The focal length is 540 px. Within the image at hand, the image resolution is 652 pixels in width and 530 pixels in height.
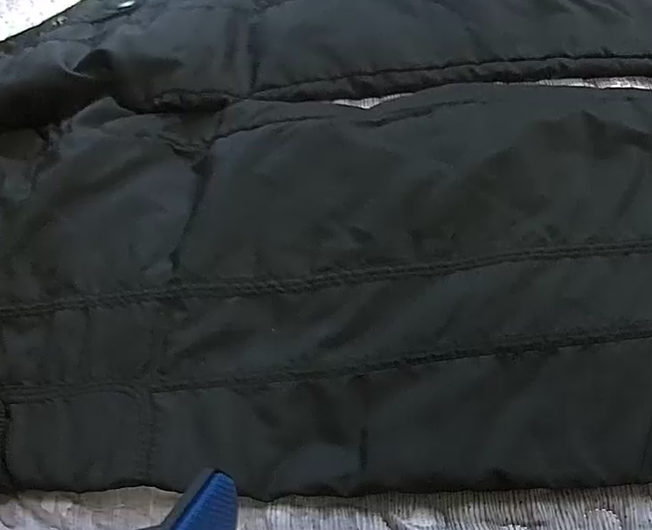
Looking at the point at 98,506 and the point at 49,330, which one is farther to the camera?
the point at 49,330

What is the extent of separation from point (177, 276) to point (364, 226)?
0.090 meters

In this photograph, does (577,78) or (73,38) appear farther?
(73,38)

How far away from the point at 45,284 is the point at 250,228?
119mm

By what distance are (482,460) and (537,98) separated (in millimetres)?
181

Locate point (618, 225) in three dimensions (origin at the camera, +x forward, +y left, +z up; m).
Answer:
(0.208, -0.126, 0.020)

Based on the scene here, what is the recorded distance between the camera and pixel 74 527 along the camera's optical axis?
0.669 ft

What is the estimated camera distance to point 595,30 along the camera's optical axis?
27.6cm

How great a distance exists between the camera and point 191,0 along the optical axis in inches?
14.55

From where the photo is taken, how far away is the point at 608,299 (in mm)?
193

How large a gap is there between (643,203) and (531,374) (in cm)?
9.9

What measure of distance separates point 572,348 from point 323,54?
0.724 ft

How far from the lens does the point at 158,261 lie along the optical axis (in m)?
0.253

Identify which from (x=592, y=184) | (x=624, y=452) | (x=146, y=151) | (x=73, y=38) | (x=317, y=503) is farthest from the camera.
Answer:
(x=73, y=38)

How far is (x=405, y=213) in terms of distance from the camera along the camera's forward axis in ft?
0.768

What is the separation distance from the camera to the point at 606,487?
0.164 m

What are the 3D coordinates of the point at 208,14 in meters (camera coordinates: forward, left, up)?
(0.341, 0.090, 0.173)

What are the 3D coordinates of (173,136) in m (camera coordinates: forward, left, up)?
(0.298, 0.091, 0.074)

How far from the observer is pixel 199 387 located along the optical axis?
0.220 metres

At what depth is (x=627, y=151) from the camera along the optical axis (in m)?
0.223

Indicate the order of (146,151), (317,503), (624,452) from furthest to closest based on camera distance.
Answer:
(146,151), (317,503), (624,452)

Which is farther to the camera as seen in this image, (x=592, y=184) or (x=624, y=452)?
(x=592, y=184)

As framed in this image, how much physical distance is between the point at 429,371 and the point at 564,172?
0.111 m
